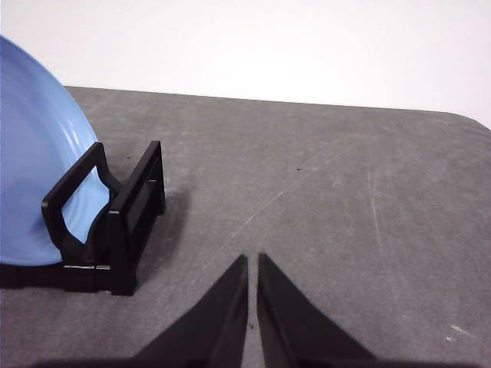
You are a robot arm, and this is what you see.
Determine the axial distance between the fingertips and the blue plate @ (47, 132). In metres, please. ~0.216 m
How should I move, left or right, to get my gripper in line with the blue plate? left
